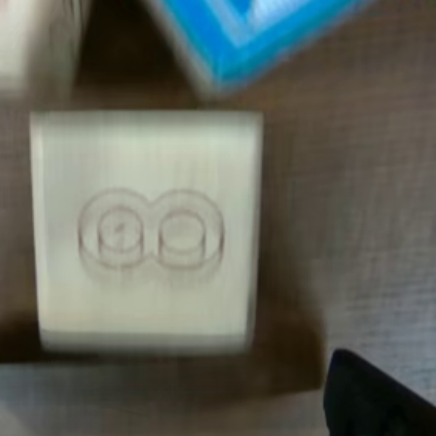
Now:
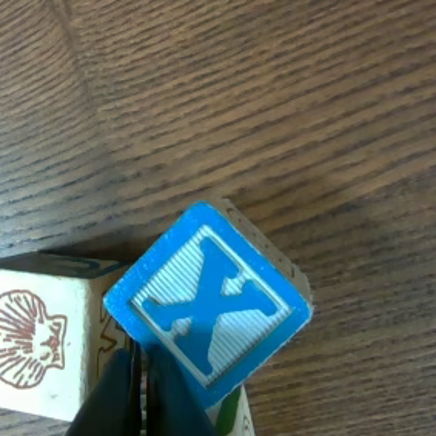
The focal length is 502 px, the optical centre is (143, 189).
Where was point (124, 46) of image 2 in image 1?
out of view
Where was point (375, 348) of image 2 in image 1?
[401, 86]
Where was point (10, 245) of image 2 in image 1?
out of view
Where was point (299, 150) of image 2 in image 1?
out of view
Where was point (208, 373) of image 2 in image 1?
[246, 10]
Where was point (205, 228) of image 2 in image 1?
out of view
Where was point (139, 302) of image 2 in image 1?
out of view
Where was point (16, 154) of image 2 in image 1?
out of view
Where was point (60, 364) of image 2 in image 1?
out of view
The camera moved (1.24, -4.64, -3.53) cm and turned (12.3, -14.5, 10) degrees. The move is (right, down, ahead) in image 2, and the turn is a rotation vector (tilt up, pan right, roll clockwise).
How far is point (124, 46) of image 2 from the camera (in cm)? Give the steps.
Match in image 1: out of view, so can't triangulate
Depth by eye ≈ 13.1 cm
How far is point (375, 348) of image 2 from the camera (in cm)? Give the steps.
Match in image 1: (401, 86)
Lens distortion: small
With the camera's turn undone = (401, 86) rotated by (-12.3, 14.5, -10) degrees = (559, 125)
Parallax in y = 125 - 348 = -223 px
Pixels from centre = 125 - 189 = -64 px
Depth = (focal length * move down - pixels from centre * move ahead) / parallax = (502 * (-4.64) - (-64) * (-3.53)) / (-223) = (-2329.28 - 225.92) / (-223) = -2555.2 / (-223) = 11.5 cm
